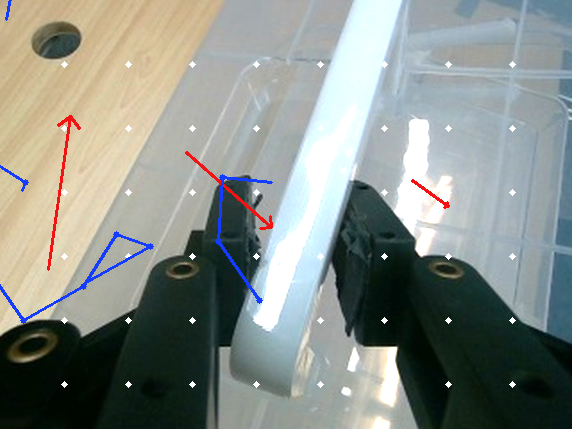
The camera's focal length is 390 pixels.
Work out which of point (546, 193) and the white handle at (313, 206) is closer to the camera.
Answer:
It's the white handle at (313, 206).
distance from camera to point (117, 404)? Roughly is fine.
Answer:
Looks like 5 cm.
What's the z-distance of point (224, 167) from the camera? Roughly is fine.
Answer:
I'd estimate 36 cm.
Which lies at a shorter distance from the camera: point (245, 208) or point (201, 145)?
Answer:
Point (245, 208) sits closer.
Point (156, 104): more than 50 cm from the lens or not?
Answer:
Nope
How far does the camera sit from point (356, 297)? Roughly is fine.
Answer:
It's roughly 9 cm from the lens.
